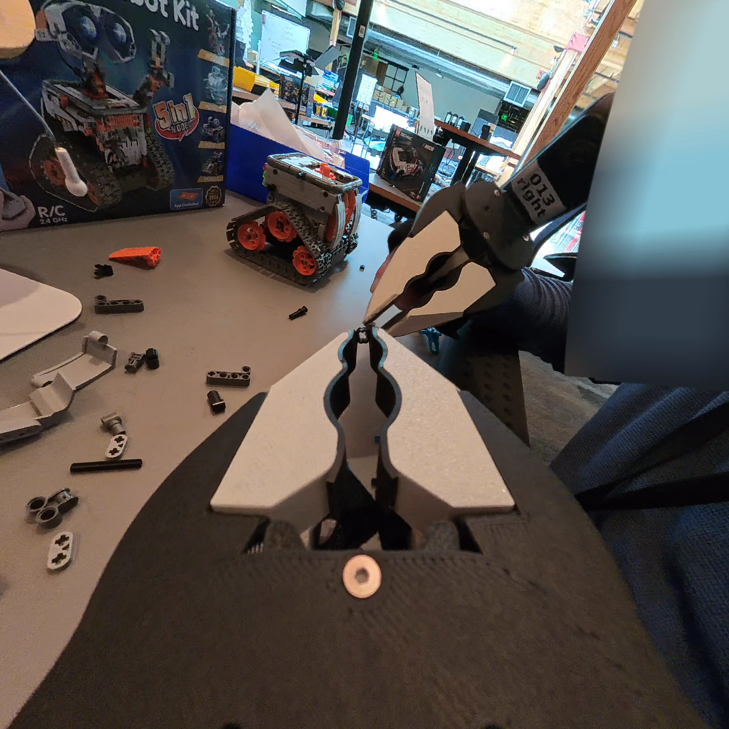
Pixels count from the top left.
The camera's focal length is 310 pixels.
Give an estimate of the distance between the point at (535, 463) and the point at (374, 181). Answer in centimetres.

roughly 190 cm

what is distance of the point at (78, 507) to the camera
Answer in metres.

Depth: 0.16 m.

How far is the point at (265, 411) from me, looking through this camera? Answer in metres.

0.09 m, roughly.

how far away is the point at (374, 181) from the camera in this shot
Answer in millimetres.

Depth: 1674 mm.

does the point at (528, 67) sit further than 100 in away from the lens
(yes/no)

yes

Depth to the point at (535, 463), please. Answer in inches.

It's about 3 in away.

